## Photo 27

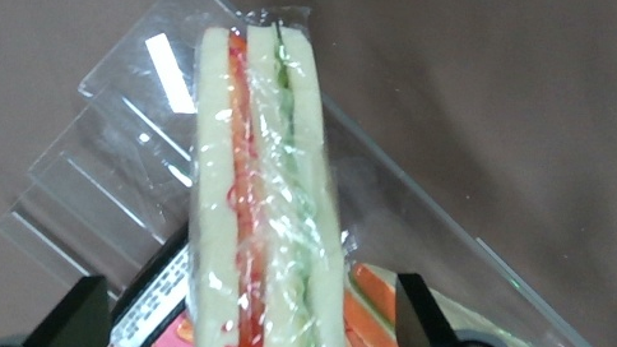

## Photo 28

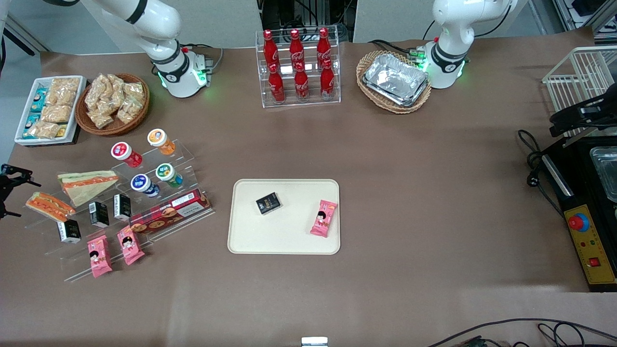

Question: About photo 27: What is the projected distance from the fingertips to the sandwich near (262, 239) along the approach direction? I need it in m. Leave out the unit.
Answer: 0.013

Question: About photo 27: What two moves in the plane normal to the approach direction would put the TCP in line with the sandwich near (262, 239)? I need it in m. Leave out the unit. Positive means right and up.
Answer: 0.001, 0.008

